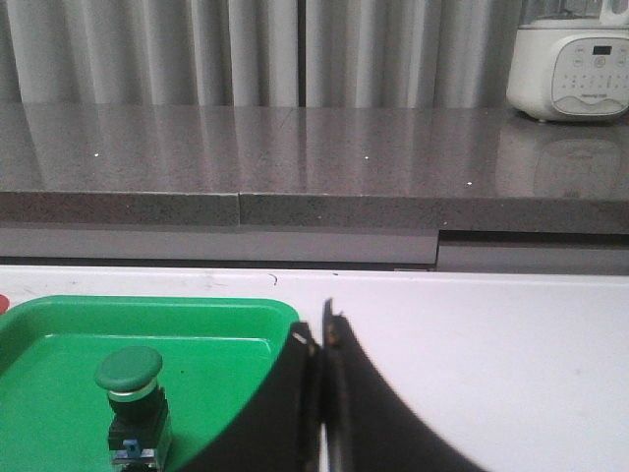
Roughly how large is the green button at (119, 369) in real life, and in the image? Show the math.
Actual span: about 3.7 cm
Opposite edges: (97, 369), (160, 369)
Span in pixels = 160 - 97 = 63 px
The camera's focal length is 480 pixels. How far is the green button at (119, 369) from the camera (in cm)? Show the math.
Depth = focal length * actual span / span in pixels = 480 * 3.7 / 63 = 28.2 cm
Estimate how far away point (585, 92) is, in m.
0.851
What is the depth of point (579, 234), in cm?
55.3
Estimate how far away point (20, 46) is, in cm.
108.9
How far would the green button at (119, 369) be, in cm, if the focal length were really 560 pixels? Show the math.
Depth = focal length * actual span / span in pixels = 560 * 3.7 / 63 = 32.9 cm
